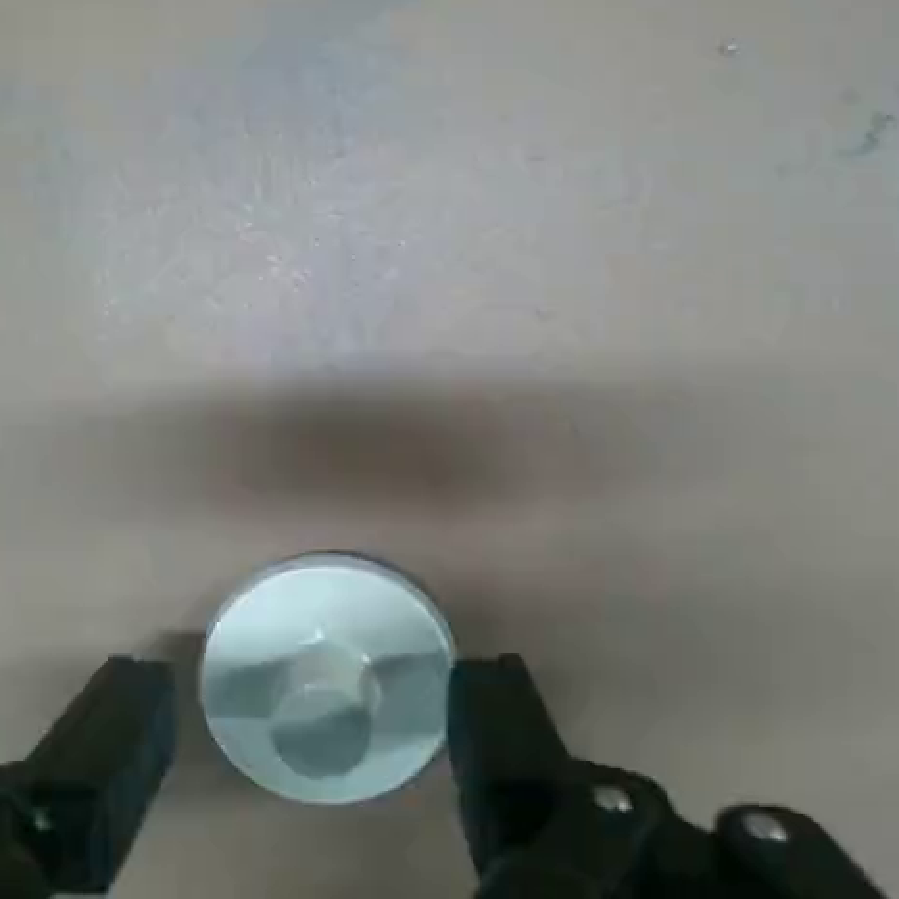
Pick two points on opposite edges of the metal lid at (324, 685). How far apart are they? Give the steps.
True size ~ 5.9 cm
Endpoints: (310, 801), (340, 553)
Size in the image = sqrt((340 - 310)**2 + (801 - 553)**2) = 250 px
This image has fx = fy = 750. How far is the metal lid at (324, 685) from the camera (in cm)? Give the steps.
Depth = focal length * true size / size in the image = 750 * 5.9 / 250 = 17.7 cm
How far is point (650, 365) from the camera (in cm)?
16.9
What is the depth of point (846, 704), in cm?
17.9
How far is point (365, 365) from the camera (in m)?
0.170
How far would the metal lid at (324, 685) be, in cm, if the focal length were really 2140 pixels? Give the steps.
Depth = focal length * true size / size in the image = 2140 * 5.9 / 250 = 50.5 cm
